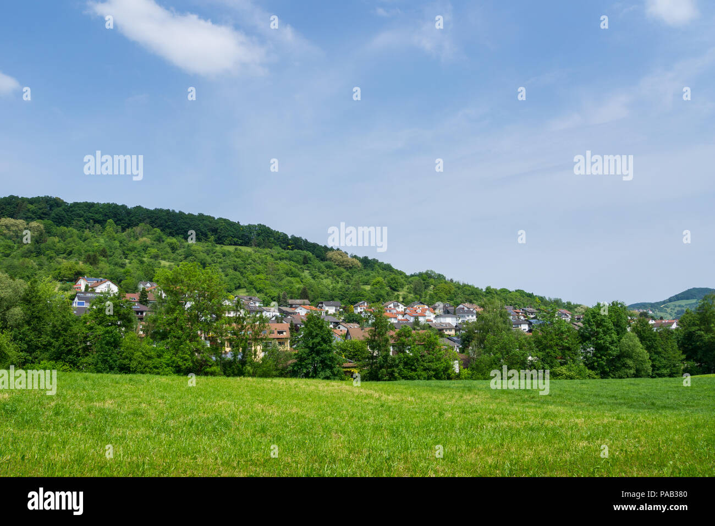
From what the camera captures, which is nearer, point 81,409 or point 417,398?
point 81,409

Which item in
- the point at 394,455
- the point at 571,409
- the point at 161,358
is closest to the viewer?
the point at 394,455

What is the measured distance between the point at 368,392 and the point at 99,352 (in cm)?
2765

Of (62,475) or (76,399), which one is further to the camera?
(76,399)

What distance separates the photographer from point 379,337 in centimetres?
5844

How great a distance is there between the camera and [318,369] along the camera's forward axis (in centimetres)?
4825

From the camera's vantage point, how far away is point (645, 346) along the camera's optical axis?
7394cm

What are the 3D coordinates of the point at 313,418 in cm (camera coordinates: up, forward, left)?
(-549, 1414, 156)

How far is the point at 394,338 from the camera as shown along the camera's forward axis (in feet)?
188

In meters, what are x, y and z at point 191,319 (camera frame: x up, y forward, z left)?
(-5.89, 41.97, 17.33)

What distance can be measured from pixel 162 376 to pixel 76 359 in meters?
19.0

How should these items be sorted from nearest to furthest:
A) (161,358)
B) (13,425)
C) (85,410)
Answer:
1. (13,425)
2. (85,410)
3. (161,358)

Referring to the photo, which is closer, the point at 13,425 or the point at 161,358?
the point at 13,425

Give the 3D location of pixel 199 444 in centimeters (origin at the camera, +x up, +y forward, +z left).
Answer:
(-432, 955, 376)

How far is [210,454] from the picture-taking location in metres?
8.80

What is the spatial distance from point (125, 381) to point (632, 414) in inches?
1066

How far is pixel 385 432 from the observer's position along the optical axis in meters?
12.0

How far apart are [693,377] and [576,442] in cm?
4687

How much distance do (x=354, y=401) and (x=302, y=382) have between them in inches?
488

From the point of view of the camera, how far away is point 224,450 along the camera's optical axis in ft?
29.9

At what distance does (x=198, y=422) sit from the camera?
1255 cm

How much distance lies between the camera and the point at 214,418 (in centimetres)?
1330

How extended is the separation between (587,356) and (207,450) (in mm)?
71722
